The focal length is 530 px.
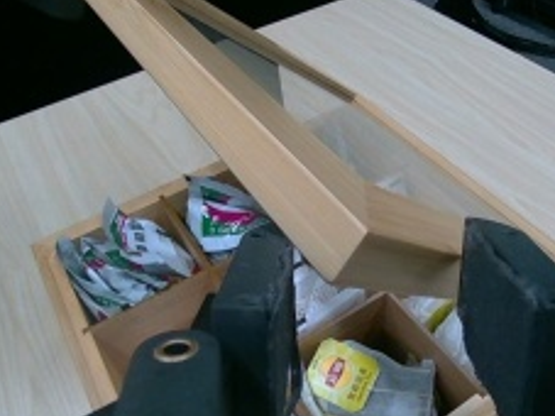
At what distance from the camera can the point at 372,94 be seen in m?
0.525

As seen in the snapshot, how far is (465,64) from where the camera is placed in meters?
0.546

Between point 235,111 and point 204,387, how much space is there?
0.071 meters

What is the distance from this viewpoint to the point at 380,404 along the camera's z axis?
248mm

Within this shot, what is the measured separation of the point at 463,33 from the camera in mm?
594

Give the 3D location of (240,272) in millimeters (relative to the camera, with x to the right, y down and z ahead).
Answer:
(-5, 10, 81)

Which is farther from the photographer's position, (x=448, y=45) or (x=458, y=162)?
(x=448, y=45)

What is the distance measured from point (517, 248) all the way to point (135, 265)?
251mm

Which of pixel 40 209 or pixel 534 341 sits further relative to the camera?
pixel 40 209

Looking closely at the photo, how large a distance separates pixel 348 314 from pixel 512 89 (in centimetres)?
35.7

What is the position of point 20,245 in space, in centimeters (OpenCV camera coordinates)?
(-19.8, 3.0, 43.4)

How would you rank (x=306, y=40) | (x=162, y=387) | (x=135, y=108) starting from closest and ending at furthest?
(x=162, y=387) < (x=135, y=108) < (x=306, y=40)

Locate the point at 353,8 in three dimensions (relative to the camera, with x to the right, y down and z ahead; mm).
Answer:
(95, -247, 658)

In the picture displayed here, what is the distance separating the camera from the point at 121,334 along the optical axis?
0.291 metres

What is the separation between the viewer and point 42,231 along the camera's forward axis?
443 millimetres

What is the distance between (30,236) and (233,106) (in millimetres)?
372

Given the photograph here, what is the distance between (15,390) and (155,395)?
335 mm

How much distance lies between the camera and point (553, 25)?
5.454ft

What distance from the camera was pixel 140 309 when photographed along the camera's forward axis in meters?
0.288

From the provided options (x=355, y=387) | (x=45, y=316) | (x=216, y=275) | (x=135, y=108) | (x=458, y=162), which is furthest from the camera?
(x=135, y=108)

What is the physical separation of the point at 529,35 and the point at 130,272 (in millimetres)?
1783

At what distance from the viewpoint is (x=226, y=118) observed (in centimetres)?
12.2

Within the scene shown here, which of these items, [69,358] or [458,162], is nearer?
[69,358]
